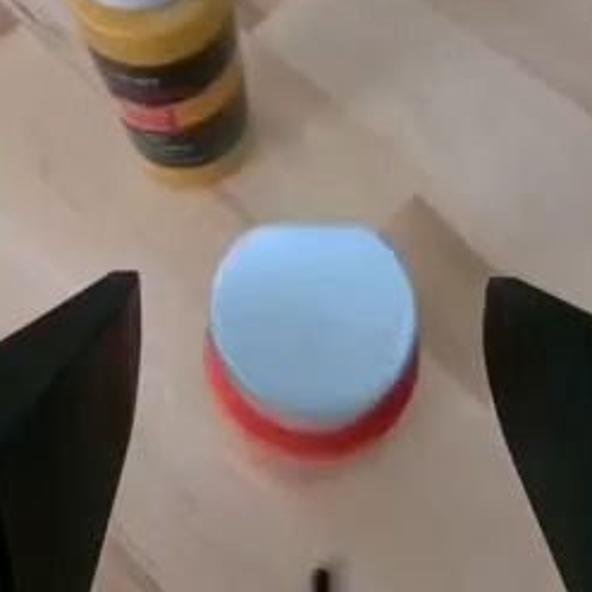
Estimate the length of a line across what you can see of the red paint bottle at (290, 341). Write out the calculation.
Real span ≈ 2.8 cm
Opposite edges: (206, 341), (418, 341)
Span in the image = 418 - 206 = 212 px
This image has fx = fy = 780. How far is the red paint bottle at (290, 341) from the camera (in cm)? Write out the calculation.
Distance from the camera = focal length × real span / span in the image = 780 × 2.8 / 212 = 10.3 cm
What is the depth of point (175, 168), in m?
0.209
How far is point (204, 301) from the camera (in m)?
0.207
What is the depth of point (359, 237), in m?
0.104
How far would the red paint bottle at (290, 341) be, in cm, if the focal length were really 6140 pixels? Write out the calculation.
Distance from the camera = focal length × real span / span in the image = 6140 × 2.8 / 212 = 81.1 cm
